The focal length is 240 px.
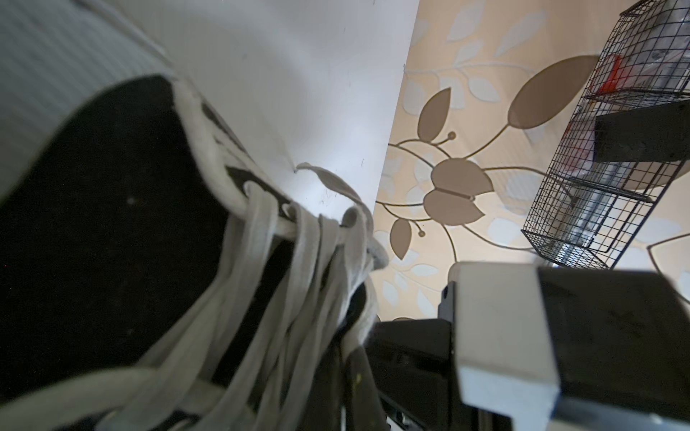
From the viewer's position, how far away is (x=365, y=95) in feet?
0.98

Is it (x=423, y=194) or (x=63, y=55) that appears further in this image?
(x=423, y=194)

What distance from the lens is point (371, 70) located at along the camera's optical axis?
0.956 feet

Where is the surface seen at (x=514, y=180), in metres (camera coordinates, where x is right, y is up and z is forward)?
(0.363, 0.069, 0.511)

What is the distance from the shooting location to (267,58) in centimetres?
12.5

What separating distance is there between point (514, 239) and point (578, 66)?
0.32 m

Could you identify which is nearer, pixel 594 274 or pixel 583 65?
pixel 594 274

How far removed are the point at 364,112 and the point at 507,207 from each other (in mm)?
414

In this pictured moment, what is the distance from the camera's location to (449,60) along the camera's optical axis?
494mm

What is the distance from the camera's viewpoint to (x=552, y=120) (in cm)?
46.1

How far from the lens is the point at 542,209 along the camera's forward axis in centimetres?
49.6

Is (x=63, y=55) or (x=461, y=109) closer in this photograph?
(x=63, y=55)

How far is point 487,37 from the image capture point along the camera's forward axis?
18.20 inches

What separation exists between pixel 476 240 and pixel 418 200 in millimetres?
160

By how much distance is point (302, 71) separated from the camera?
0.16m

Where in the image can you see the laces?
(298, 261)

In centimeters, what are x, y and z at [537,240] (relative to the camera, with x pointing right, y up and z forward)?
(41.0, -5.0, 50.8)

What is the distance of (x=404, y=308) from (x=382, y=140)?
47.4cm
